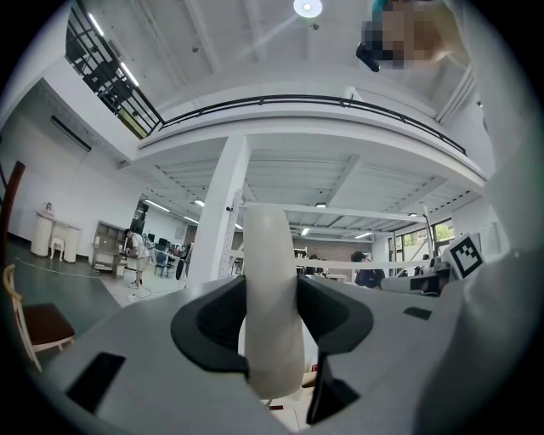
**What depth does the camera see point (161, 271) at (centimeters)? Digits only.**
375.2

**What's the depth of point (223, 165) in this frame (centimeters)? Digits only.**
114.9

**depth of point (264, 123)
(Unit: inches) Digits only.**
50.7

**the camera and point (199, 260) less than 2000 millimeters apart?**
Yep.

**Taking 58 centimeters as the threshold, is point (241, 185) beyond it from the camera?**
Yep.

